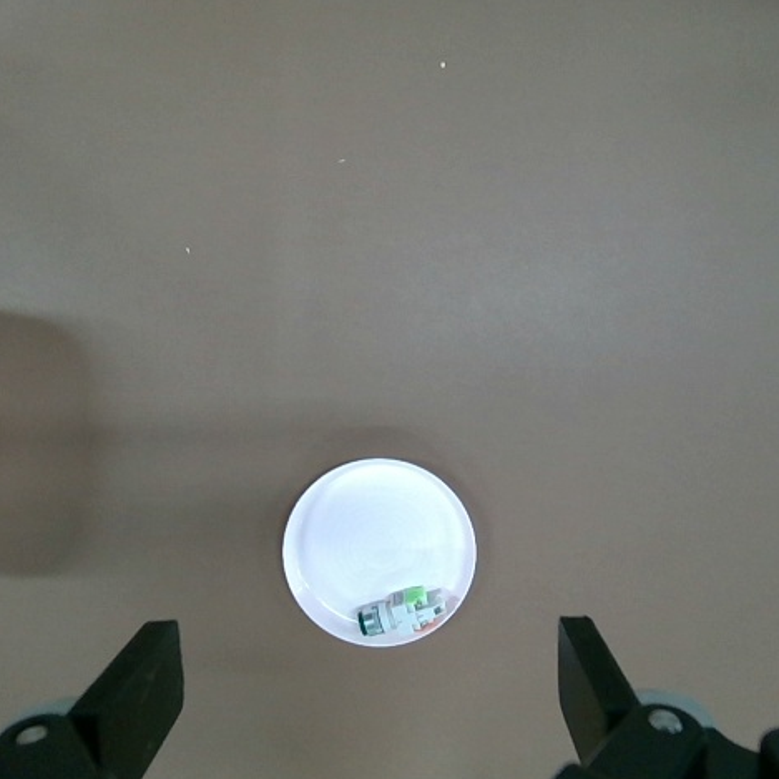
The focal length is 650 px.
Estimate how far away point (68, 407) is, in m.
0.616
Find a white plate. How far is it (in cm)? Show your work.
Location: (377, 529)
Edge pixels: (283, 552), (475, 552)
Apparent span = 475 - 283 = 192 px
Real span ≈ 18.6 cm
Distance = focal length * real span / apparent span = 650 * 18.6 / 192 = 63.0 cm
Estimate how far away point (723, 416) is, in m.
0.622
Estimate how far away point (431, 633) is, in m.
0.636
